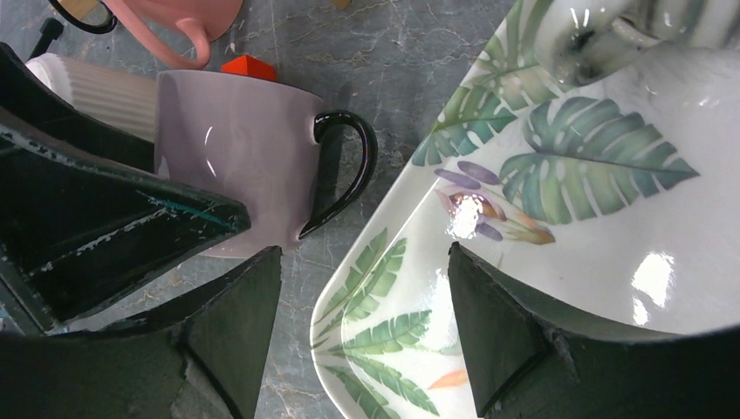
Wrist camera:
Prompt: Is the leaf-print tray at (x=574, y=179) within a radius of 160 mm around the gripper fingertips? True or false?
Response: True

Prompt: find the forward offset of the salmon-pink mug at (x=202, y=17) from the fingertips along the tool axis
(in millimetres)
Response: About 196 mm

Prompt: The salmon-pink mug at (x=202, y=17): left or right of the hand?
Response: Left

